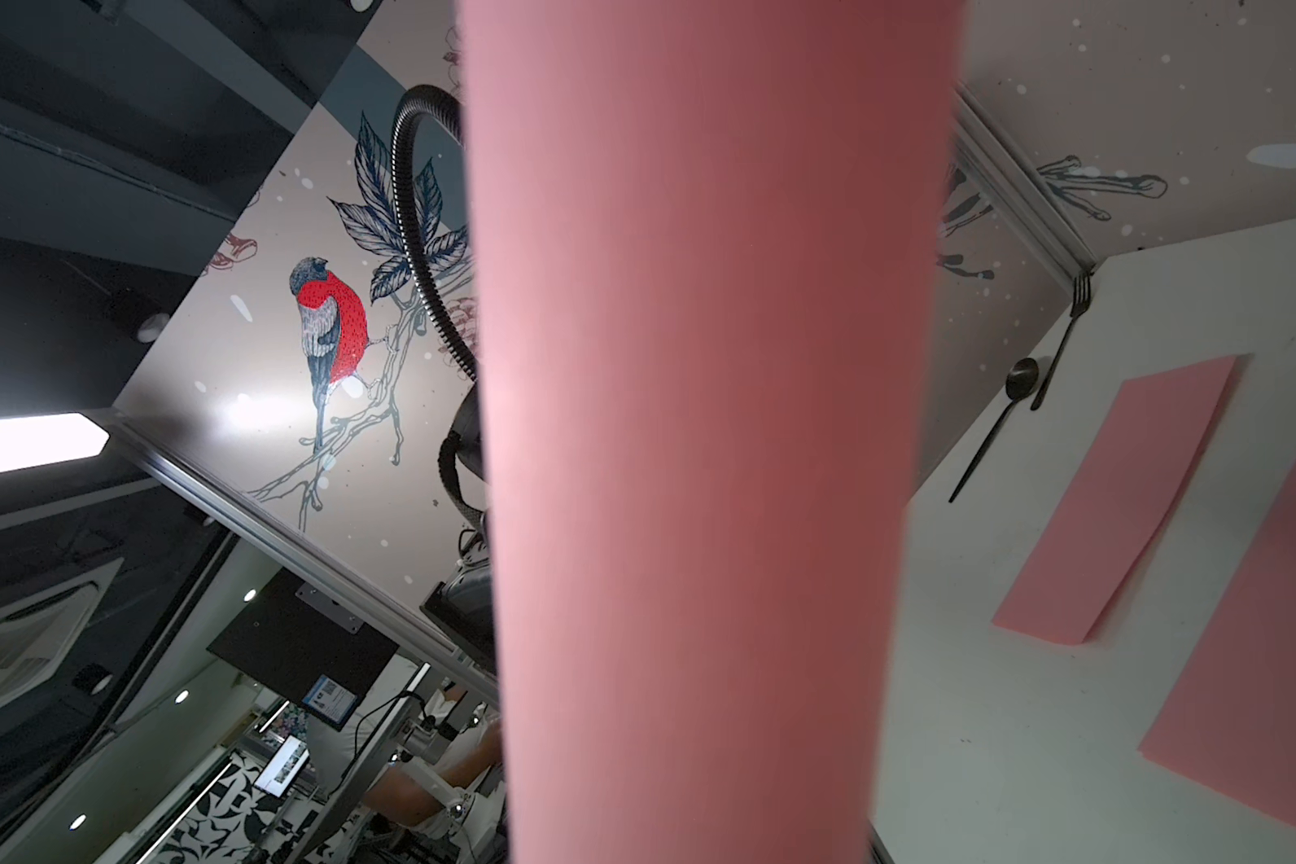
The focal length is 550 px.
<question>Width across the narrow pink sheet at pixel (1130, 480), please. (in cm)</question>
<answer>9.6</answer>
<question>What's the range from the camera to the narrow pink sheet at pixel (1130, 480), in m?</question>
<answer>0.528</answer>
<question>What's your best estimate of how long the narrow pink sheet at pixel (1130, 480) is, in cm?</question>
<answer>30.5</answer>
